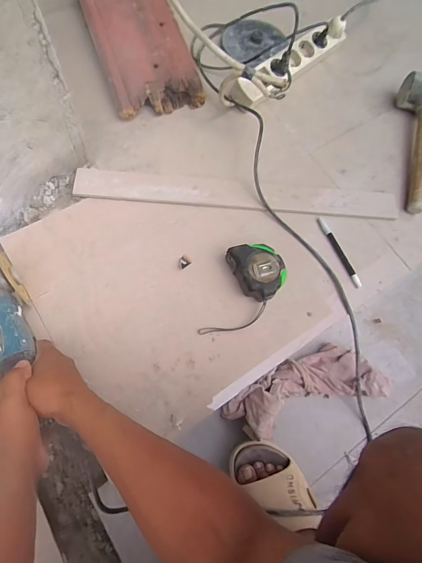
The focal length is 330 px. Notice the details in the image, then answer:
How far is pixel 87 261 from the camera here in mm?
546

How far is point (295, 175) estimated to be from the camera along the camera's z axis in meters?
0.62

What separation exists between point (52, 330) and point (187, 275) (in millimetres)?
225

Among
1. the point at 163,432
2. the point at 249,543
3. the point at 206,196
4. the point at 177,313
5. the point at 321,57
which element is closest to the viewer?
the point at 249,543

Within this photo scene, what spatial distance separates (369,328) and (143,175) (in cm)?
51.6

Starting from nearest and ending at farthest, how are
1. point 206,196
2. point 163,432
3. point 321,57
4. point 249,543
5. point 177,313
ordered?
point 249,543, point 163,432, point 177,313, point 206,196, point 321,57

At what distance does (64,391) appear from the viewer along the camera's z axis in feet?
1.24

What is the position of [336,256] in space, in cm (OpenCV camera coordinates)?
(21.8, -4.4, 58.0)

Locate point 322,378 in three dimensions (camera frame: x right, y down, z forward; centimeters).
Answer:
(19.5, 17.1, 58.6)

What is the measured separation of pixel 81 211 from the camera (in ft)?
1.89

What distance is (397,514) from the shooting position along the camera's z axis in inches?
8.19

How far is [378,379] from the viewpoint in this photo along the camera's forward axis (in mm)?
573

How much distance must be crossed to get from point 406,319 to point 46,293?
66.1 cm

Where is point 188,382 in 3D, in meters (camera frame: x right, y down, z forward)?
(-0.034, 0.151, 0.500)

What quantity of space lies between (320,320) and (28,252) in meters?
0.49

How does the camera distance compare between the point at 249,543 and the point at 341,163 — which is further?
the point at 341,163

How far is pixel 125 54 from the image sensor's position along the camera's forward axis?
65.0 centimetres

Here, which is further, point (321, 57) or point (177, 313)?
point (321, 57)

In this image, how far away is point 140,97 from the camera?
0.63m

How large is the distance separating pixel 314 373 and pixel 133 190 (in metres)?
0.46

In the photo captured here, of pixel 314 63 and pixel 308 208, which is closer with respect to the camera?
pixel 308 208

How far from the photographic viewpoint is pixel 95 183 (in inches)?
23.27

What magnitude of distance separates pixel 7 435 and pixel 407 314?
683mm
